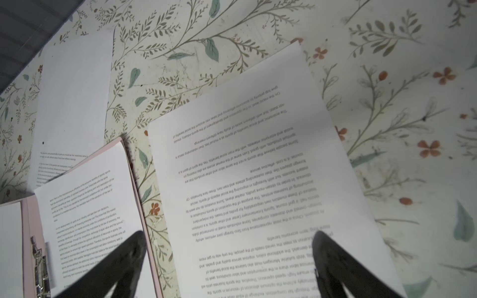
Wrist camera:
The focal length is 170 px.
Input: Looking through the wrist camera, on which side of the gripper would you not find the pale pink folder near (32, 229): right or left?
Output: right
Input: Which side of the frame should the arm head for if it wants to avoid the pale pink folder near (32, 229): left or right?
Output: right
